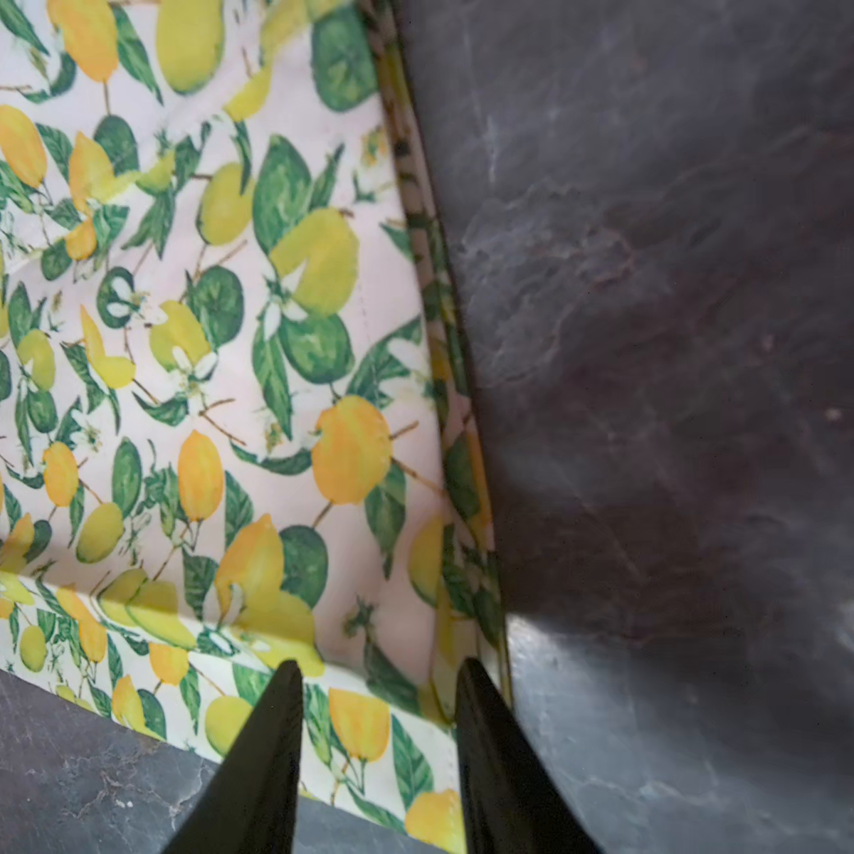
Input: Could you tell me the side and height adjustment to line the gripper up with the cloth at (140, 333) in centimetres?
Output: left 6.7, then up 4.3
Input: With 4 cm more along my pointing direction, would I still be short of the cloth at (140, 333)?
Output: Yep.
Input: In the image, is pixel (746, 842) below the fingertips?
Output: Yep.
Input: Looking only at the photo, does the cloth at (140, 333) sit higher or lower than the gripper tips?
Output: Higher.
